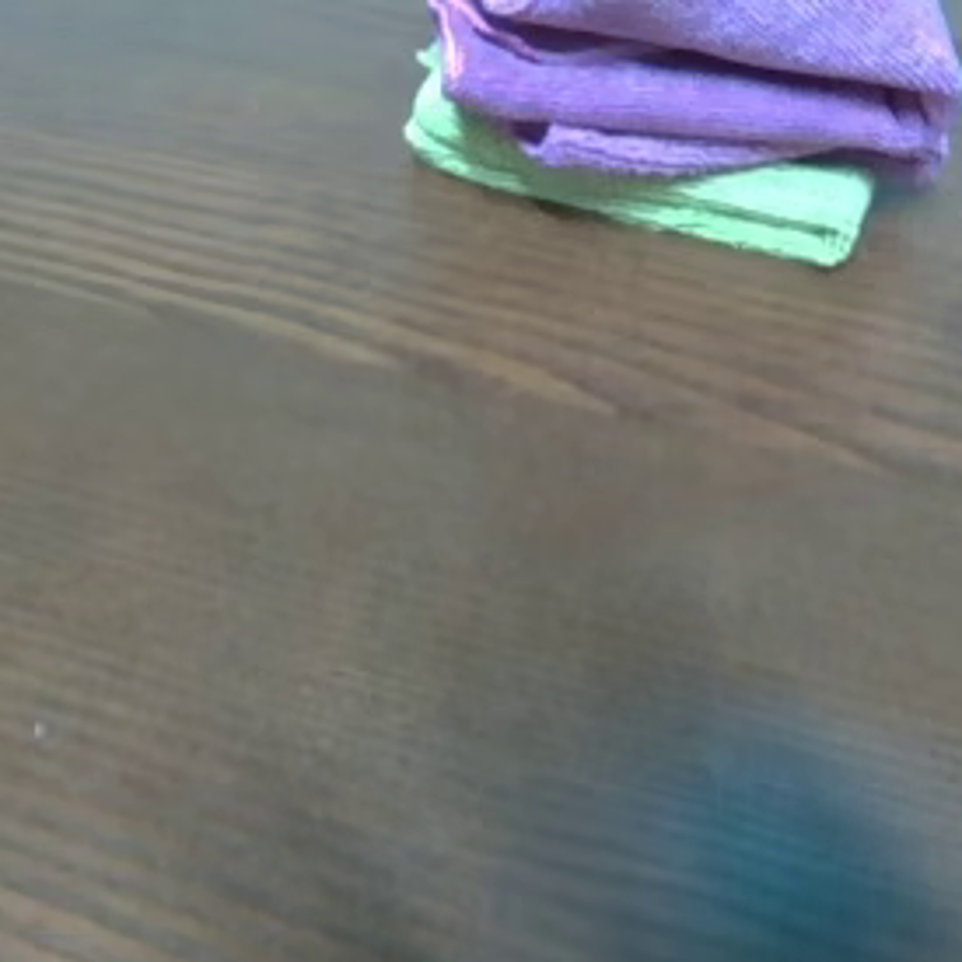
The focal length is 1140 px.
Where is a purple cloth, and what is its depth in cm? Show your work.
Pixel: (697, 29)
Opposite edges: (442, 33), (946, 33)
Size in pixels = 946 - 442 = 504 px
Actual size ≈ 14.2 cm
Distance = focal length * actual size / size in pixels = 1140 * 14.2 / 504 = 32.1 cm
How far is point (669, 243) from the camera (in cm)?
36.9
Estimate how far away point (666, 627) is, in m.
0.268
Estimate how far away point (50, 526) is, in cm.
27.6
